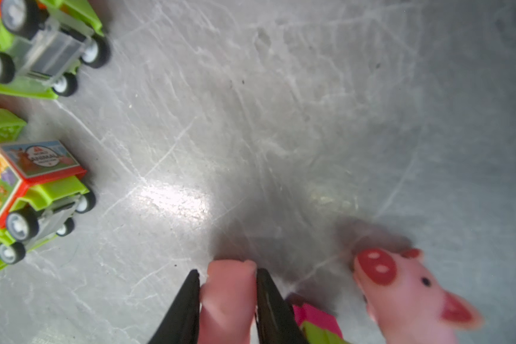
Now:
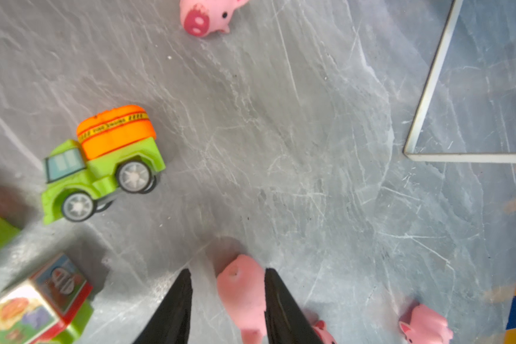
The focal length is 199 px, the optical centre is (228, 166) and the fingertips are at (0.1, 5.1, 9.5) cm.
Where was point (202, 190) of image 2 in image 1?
[166, 51]
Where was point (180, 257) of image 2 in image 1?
[160, 143]
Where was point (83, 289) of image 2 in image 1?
[71, 169]
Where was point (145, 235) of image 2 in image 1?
[118, 119]
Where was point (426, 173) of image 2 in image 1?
out of view
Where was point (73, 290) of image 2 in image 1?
[54, 166]
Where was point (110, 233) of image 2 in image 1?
[87, 120]
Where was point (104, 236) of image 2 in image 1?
[84, 123]
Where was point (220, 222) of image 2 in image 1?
[200, 92]
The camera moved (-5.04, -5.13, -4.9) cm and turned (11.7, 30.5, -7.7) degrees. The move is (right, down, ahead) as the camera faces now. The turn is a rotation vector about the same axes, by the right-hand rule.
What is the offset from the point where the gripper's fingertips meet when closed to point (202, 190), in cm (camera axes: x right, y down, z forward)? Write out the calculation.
Match in image 1: (166, 51)
Lens distortion: small
With the camera's turn undone = (166, 51) rotated by (-11.7, -30.5, 7.7) degrees = (49, 55)
Shift in x = 49 - 202 = -153 px
Pixels from centre = 49 - 228 = -179 px
Depth = (focal length * move right - pixels from centre * move ahead) / shift = (199 * (-5.04) - (-179) * (-4.9)) / (-153) = (-1002.96 - 877.1) / (-153) = -1880.06 / (-153) = 12.3 cm
Right of the camera = (x - centre x) * depth / focal length = (202 - 228) * 12.3 / 199 = -1.6 cm
Down from the camera = (y - centre y) * depth / focal length = (190 - 166) * 12.3 / 199 = 1.5 cm
Offset = (right, down, depth) - fingertips = (-1.6, 1.5, 12.3) - (0.1, 5.1, 9.5) = (-1.7, -3.6, 2.8) cm
Between the fingers? no
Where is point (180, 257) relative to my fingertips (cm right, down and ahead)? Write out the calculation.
Match in image 1: (160, 143)
Lens distortion: small
With the camera's turn undone = (160, 143) rotated by (-11.7, -30.5, 7.7) degrees = (1, 162)
Shift in x = 1 - 180 = -179 px
Pixels from centre = 1 - 228 = -227 px
Depth = (focal length * move right - pixels from centre * move ahead) / shift = (199 * (-5.04) - (-227) * (-4.9)) / (-179) = (-1002.96 - 1112.3) / (-179) = -2115.26 / (-179) = 11.8 cm
Right of the camera ≈ -2.9 cm
Down from the camera ≈ 5.0 cm
Offset = (right, down, depth) - fingertips = (-2.9, 5.0, 11.8) - (0.1, 5.1, 9.5) = (-3.0, -0.1, 2.3) cm
Between the fingers? no
